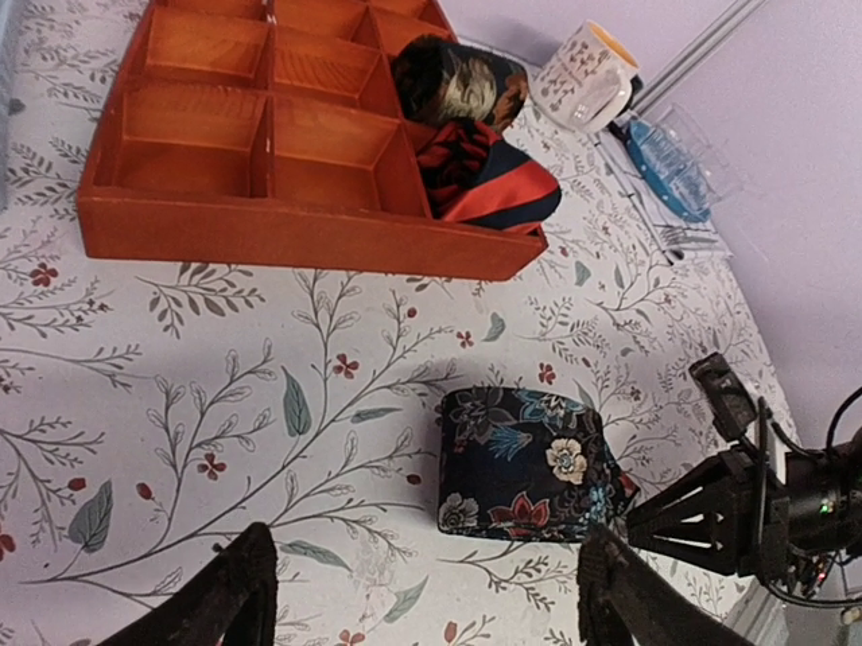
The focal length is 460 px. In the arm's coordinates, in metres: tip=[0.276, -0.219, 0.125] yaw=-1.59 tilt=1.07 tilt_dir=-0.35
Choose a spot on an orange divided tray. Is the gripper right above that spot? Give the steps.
Orange divided tray: pixel (232, 144)
Spot straight below the gripper: (295, 549)
Error right in the image ≈ -0.075 m
Error up in the image ≈ 0.218 m
Image right, in the arm's axes = (cos(yaw), sin(yaw)) = (cos(-1.59), sin(-1.59)) = (-0.019, -1.000)
Image up, in the arm's axes = (-sin(yaw), cos(yaw)) = (1.000, -0.019)
Move = error right * image right + error up * image up = -0.075 * (-0.019, -1.000) + 0.218 * (1.000, -0.019) = (0.219, 0.071) m
Goal = tip + move = (0.276, -0.219) + (0.219, 0.071) = (0.495, -0.148) m
Length of the move = sqrt(0.219^2 + 0.071^2) = 0.230 m
Lined up (within 0.02 m)? 0.230 >= 0.02, so no
